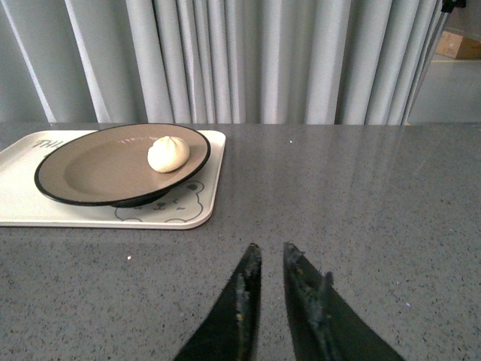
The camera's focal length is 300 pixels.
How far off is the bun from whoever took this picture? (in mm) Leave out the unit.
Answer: 407
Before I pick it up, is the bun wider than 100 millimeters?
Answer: nope
